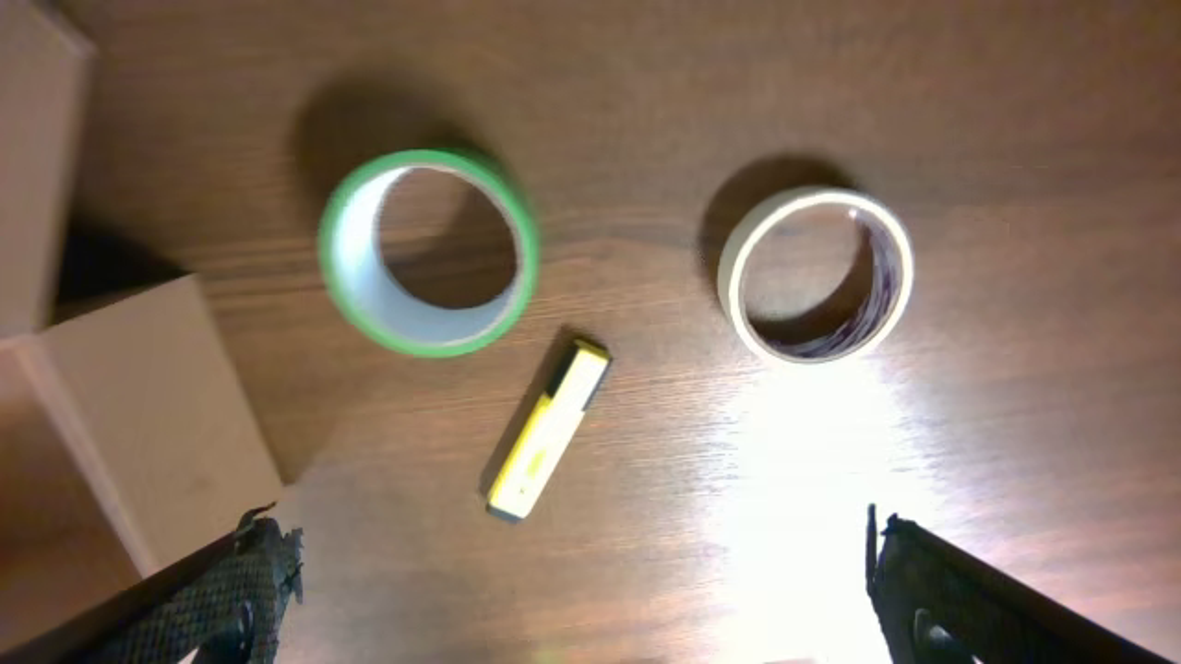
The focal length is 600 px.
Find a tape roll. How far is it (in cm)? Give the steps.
Pixel: (429, 331)
Edges: (320, 253), (537, 253)
Apparent size = 537 − 320 = 217 px
Physical size ≈ 9.1 cm
Depth = focal length × physical size ÷ apparent size = 600 × 9.1 ÷ 217 = 25.2 cm
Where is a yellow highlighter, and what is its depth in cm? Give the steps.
Pixel: (550, 425)
Edges: (526, 420), (567, 442)
Apparent size = √((567 − 526)² + (442 − 420)²) = 47 px
Physical size ≈ 2.5 cm
Depth = focal length × physical size ÷ apparent size = 600 × 2.5 ÷ 47 = 31.9 cm
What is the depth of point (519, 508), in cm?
34.1
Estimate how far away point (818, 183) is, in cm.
29.8
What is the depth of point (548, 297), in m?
0.313
